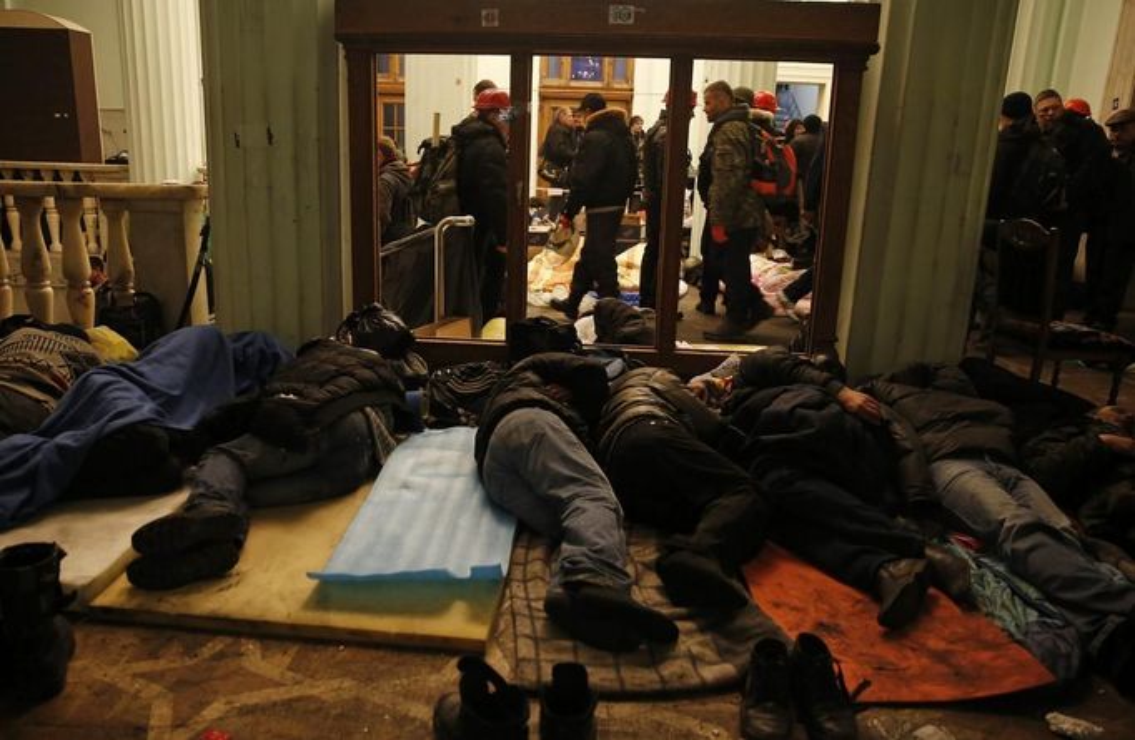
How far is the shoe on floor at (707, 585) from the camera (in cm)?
232.0
